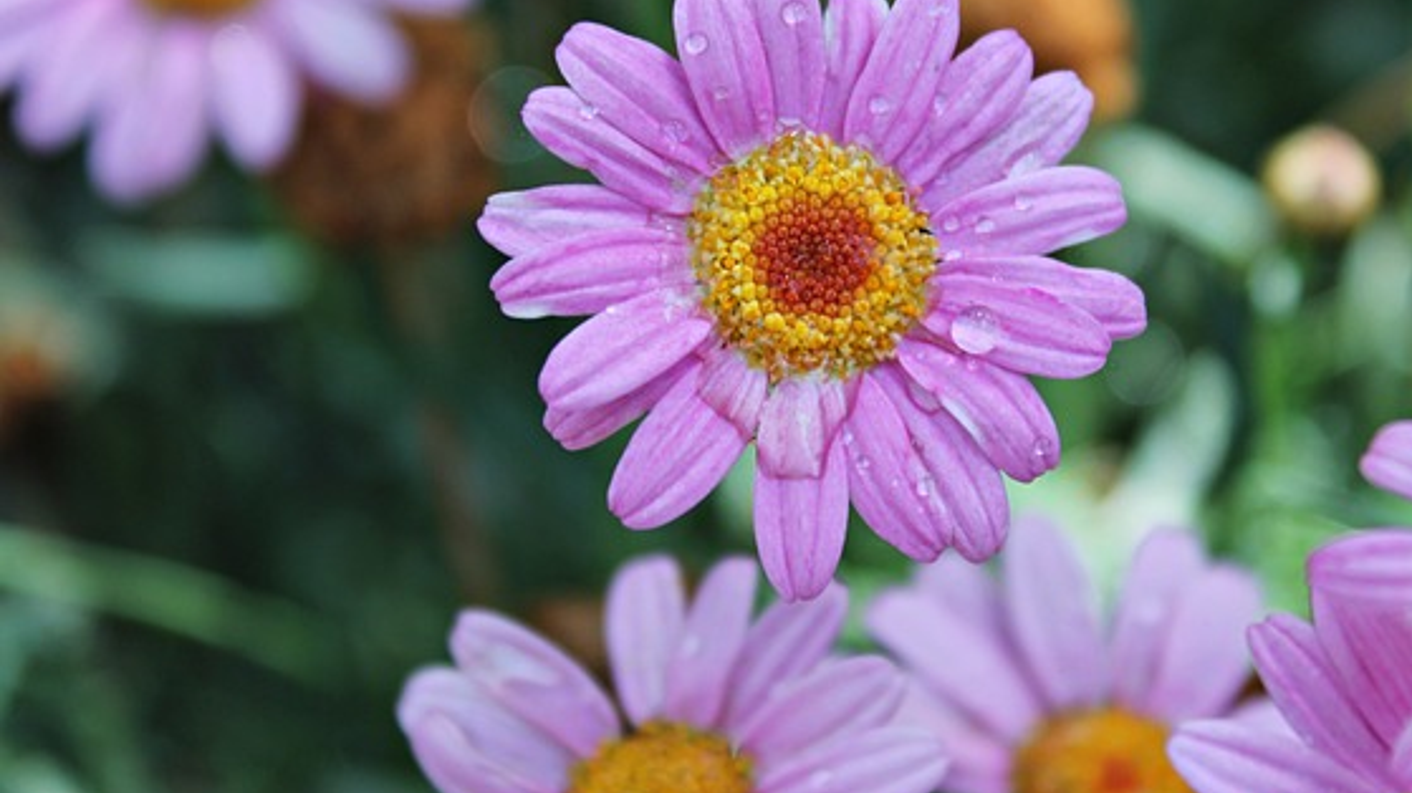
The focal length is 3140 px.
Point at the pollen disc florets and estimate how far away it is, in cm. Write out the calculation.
Pixel: (812, 256)
Endpoints: (726, 167), (897, 344)
Size in the image = sqrt((897 - 726)^2 + (344 - 167)^2) = 246 px
Physical size: about 1.7 cm
Distance = focal length * physical size / size in the image = 3140 * 1.7 / 246 = 21.7 cm
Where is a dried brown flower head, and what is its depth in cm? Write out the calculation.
Pixel: (395, 150)
Endpoints: (314, 233), (486, 39)
Size in the image = sqrt((486 - 314)^2 + (233 - 39)^2) = 259 px
Physical size: about 2.5 cm
Distance = focal length * physical size / size in the image = 3140 * 2.5 / 259 = 30.3 cm
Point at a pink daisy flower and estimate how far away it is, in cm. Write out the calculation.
Pixel: (817, 258)
Endpoints: (559, 61), (1059, 450)
Size in the image = sqrt((1059 - 559)^2 + (450 - 61)^2) = 633 px
Physical size: about 4.2 cm
Distance = focal length * physical size / size in the image = 3140 * 4.2 / 633 = 20.8 cm
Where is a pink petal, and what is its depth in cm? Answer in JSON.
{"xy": [905, 64], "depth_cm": 20.6}
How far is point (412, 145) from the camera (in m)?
0.301
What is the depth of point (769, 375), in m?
0.211
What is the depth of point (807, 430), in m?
0.205
